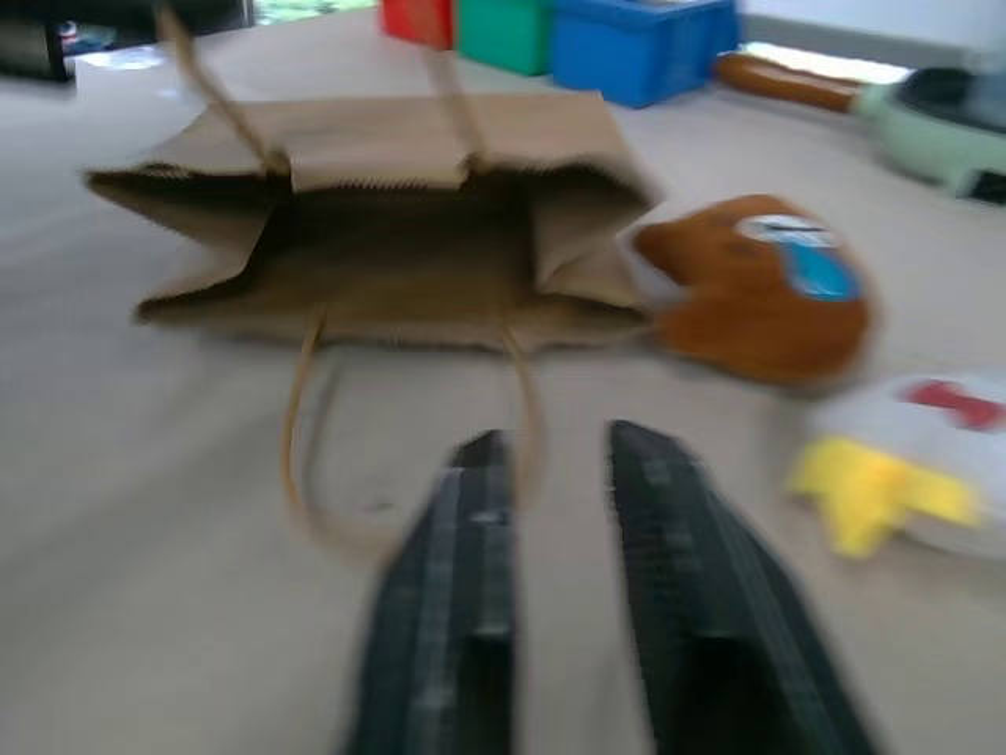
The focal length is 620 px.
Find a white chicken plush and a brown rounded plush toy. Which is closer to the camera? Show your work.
White chicken plush: at (906, 452), depth ≈ 17.4 cm
Brown rounded plush toy: at (777, 307), depth ≈ 22.4 cm
Comparison: 17.4 < 22.4
Closer to the camera: white chicken plush
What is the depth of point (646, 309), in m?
0.255
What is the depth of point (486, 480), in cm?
8.0
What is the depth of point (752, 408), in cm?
23.1
